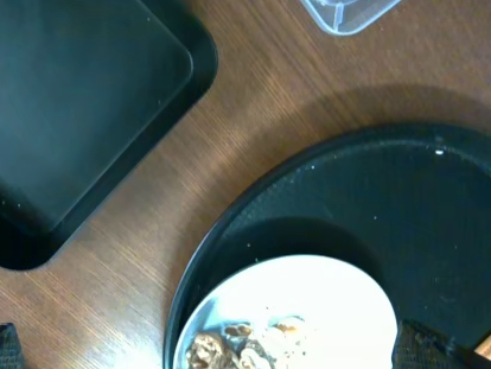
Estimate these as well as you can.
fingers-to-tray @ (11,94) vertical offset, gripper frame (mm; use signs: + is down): -30
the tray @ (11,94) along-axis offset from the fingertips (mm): 178
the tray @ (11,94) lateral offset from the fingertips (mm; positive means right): -126
